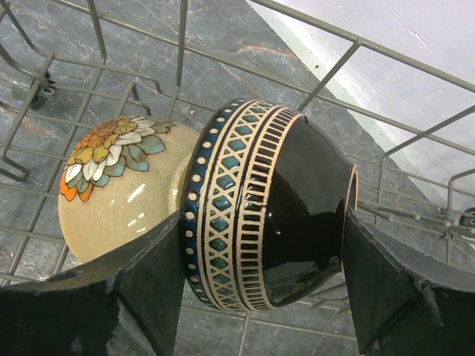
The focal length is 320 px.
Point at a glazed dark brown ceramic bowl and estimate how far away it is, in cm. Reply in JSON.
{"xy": [272, 179], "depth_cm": 12.0}
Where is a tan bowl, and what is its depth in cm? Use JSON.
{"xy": [125, 167], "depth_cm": 17.0}
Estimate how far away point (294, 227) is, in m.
0.122
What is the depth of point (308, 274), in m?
0.131
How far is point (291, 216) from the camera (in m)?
0.122
